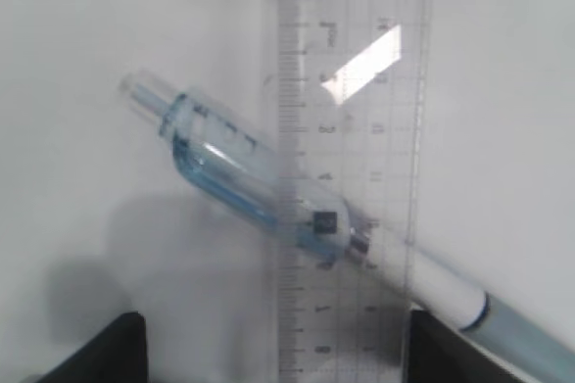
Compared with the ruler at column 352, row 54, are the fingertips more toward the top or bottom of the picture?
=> bottom
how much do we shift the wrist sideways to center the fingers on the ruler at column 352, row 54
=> right: 1.4 centimetres
